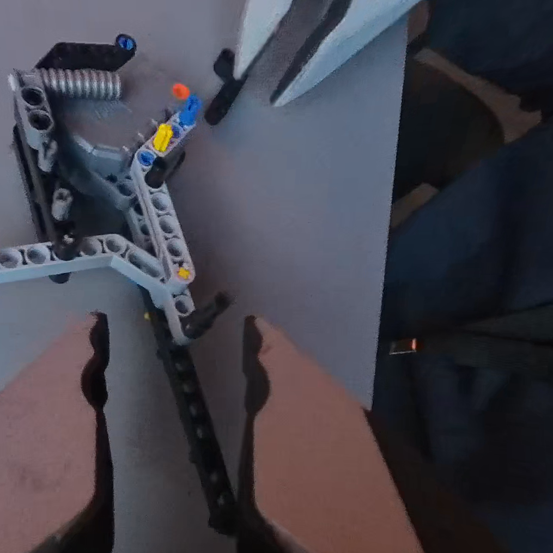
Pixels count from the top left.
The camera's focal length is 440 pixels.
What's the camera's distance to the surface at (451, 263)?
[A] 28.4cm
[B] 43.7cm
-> [A] 28.4cm
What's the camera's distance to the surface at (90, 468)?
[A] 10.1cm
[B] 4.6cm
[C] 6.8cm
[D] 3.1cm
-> [C] 6.8cm
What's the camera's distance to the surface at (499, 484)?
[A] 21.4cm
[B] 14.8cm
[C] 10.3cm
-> [A] 21.4cm
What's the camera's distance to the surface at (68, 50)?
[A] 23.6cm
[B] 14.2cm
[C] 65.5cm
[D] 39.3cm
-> [B] 14.2cm
